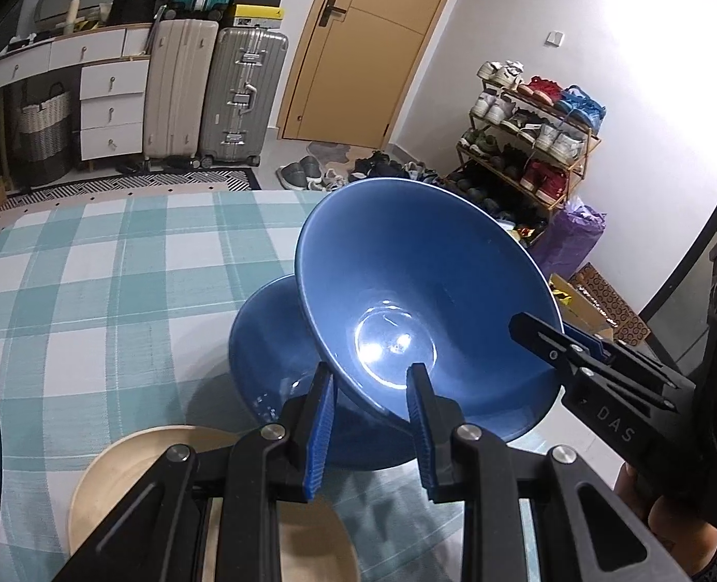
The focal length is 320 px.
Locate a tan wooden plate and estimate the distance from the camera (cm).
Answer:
(137, 461), 22.9 cm

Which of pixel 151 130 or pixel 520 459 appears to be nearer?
pixel 520 459

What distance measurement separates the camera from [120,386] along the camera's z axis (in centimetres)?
28.6

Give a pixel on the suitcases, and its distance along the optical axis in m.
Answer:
(214,93), 1.384 m

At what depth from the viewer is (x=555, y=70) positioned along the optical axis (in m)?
1.491

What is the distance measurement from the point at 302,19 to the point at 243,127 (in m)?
1.127

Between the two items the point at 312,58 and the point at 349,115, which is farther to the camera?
the point at 349,115

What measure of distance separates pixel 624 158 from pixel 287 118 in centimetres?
257.9

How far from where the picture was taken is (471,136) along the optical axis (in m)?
1.904

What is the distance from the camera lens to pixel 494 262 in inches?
8.64

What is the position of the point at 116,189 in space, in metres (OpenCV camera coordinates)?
(-1.361, -0.563, 1.327)

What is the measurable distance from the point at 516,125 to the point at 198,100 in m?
1.877

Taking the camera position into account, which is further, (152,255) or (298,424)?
(152,255)

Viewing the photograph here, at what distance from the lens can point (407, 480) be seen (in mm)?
321

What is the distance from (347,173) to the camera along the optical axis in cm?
222.0

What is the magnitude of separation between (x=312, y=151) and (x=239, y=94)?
96.6 centimetres

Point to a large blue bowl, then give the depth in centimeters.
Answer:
(422,285), 22.2 centimeters

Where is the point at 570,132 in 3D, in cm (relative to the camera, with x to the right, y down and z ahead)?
(121.8, -92.4, 136.5)

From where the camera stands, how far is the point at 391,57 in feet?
7.463

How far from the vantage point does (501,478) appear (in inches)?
2.33
